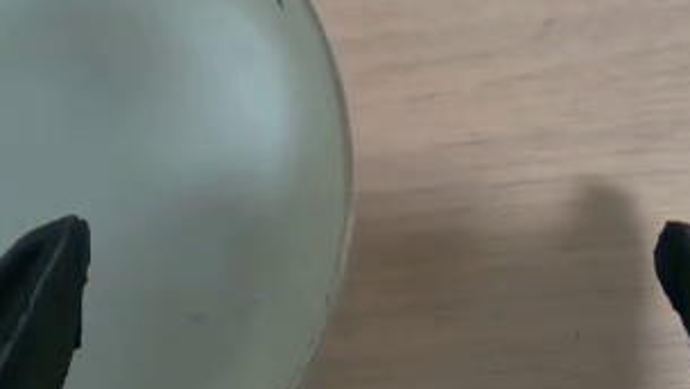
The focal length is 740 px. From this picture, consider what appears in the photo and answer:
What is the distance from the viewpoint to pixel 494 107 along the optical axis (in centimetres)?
14.8

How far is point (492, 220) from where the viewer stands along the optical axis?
0.466 ft

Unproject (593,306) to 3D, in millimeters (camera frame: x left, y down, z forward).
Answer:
(-46, 21, 137)

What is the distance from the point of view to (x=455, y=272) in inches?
5.50

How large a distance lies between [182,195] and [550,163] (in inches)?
2.83

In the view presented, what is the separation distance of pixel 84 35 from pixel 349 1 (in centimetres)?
5.5

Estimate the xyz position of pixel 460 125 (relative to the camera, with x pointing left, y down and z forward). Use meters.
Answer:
(-0.022, -0.013, 0.147)

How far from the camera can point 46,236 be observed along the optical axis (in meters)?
0.11

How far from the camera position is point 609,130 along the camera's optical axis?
0.478 ft

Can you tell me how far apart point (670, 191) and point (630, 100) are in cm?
1.9

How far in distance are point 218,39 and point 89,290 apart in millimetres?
56

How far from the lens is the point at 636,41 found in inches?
5.90

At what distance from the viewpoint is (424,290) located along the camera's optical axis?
0.456 ft

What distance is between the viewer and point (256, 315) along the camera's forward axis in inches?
5.42

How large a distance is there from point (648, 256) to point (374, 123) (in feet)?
0.19

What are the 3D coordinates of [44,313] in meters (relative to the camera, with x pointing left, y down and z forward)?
(0.040, 0.016, 0.096)

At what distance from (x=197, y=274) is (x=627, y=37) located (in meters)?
0.10

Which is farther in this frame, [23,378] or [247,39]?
[247,39]

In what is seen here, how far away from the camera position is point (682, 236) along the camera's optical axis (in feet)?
0.38

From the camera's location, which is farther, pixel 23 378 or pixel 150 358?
pixel 150 358
